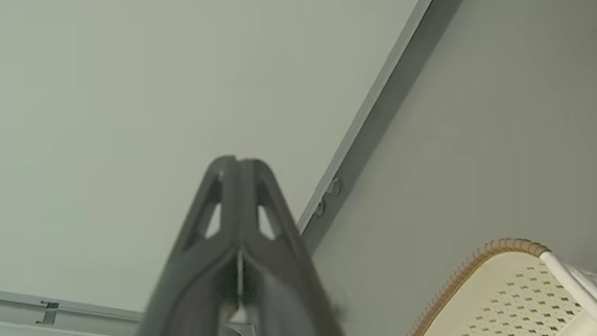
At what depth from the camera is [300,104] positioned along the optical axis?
2.757ft

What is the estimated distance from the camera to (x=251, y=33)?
75.1cm

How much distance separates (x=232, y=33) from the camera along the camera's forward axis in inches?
29.33

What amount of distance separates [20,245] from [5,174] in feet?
0.519

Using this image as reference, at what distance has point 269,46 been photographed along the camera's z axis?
2.528 ft

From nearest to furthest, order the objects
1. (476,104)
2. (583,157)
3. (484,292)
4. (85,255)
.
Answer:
1. (484,292)
2. (583,157)
3. (476,104)
4. (85,255)

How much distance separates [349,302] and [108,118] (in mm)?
520

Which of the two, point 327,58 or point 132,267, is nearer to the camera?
point 327,58

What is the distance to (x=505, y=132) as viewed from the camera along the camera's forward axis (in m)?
0.689

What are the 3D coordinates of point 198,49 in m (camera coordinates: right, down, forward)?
(-0.149, -0.177, 0.746)

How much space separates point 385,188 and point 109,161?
46.9 cm

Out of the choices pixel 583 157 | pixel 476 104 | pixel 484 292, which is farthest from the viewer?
pixel 476 104

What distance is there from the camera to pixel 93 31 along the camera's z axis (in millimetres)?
694

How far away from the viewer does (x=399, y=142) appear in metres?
0.895

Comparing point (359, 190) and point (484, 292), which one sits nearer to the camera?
point (484, 292)

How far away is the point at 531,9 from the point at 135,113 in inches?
22.62

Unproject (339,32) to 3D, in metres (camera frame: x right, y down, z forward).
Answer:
(0.062, -0.205, 0.782)

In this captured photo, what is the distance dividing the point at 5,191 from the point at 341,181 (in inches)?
24.41

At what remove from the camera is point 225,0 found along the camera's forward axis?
2.339 feet

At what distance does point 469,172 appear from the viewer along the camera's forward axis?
2.402 feet

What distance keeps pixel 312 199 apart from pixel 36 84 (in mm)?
521

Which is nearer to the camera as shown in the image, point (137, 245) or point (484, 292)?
point (484, 292)

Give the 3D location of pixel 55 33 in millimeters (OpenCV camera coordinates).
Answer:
(-347, -192, 683)
